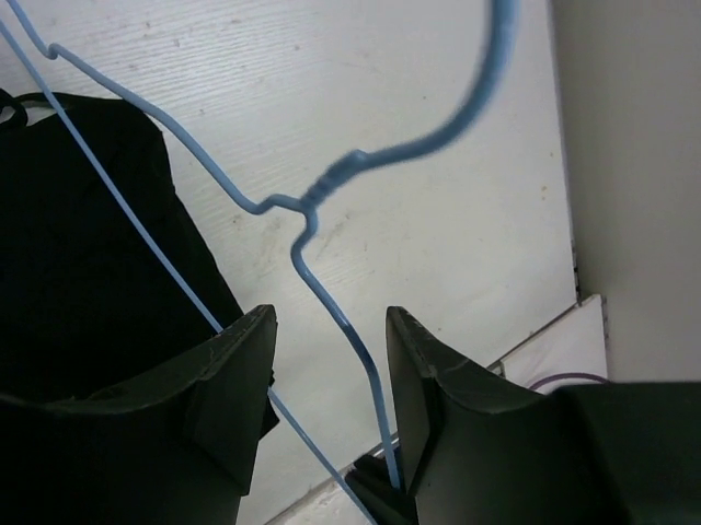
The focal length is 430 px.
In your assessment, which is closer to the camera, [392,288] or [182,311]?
[182,311]

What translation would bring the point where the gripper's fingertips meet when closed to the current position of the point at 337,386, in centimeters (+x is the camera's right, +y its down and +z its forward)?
(-0.9, 9.4, 25.2)

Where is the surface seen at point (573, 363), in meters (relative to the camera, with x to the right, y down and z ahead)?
(0.302, 0.131, 0.585)

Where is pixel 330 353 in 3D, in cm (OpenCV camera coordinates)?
(-2.1, 7.7, 39.0)

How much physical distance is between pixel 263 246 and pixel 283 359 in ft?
0.328

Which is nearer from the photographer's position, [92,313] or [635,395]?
[635,395]

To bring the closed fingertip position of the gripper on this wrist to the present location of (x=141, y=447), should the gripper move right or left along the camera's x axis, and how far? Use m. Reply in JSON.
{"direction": "left", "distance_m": 0.021}

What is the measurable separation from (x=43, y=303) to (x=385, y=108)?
28.6 cm

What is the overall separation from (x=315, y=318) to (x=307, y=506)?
0.190 m

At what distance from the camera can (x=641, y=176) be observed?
479 millimetres

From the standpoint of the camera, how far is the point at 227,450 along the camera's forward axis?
0.289 feet

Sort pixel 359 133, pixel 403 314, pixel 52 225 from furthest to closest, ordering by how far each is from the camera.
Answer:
pixel 359 133
pixel 52 225
pixel 403 314

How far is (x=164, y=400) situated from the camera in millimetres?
66

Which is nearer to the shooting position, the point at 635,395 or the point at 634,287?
the point at 635,395

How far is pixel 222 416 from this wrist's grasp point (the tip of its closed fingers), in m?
0.069

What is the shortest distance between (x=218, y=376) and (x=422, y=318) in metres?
0.367

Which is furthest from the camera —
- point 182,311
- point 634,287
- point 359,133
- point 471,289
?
point 634,287

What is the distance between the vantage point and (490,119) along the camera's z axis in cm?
42.9

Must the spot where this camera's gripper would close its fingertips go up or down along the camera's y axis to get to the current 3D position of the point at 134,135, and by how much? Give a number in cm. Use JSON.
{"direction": "up", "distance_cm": 9.6}

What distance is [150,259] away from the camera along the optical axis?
0.888 feet

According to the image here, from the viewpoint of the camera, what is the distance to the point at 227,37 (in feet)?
0.967

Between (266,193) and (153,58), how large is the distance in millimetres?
114

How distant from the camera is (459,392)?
0.242ft

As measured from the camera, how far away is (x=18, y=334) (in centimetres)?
23.3

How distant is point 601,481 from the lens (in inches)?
1.23

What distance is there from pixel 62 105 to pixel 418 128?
0.271m

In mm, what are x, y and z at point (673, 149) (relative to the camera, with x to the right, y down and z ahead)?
(334, -125, 443)
